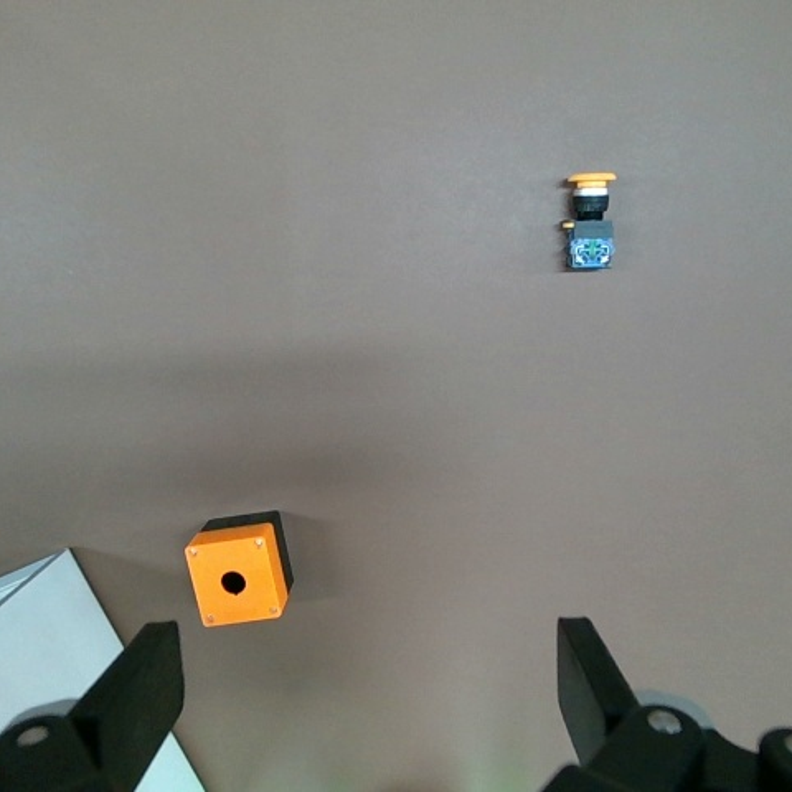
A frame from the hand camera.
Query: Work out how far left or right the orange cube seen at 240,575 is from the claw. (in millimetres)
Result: left 139 mm
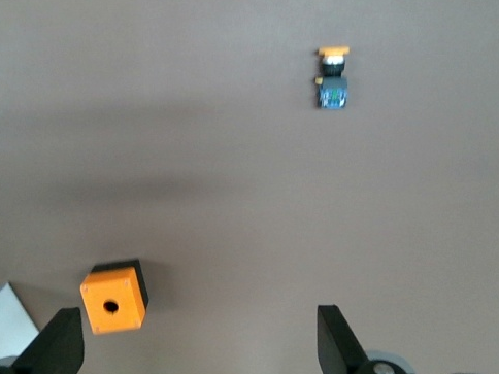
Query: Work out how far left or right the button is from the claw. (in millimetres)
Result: right 153 mm
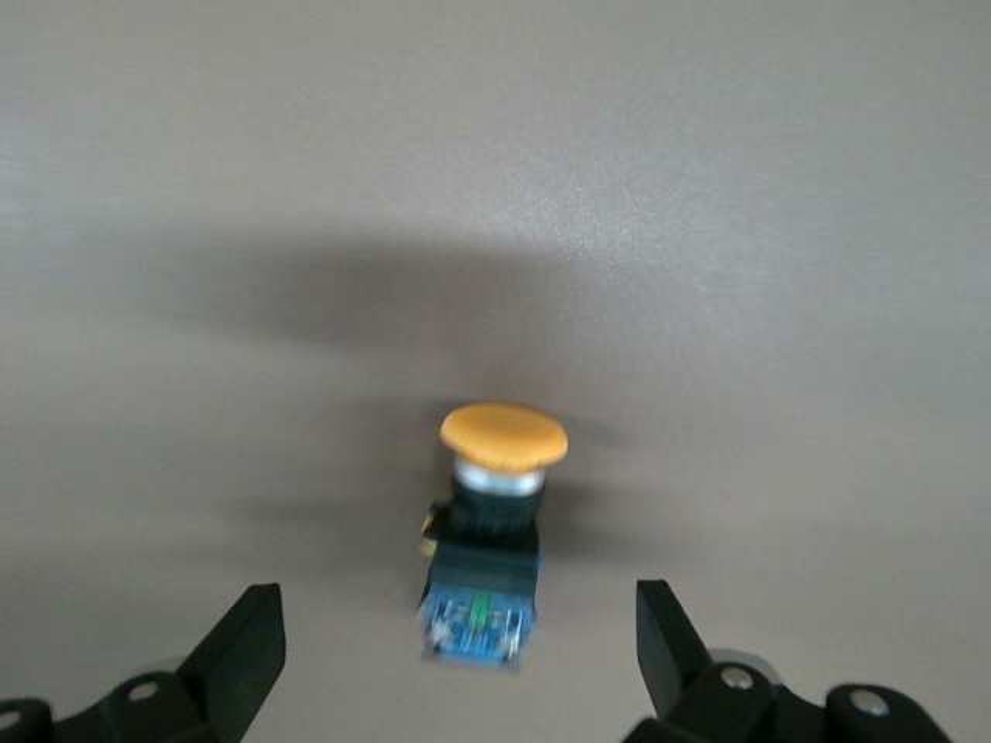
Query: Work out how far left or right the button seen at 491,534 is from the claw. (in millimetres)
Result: right 9 mm
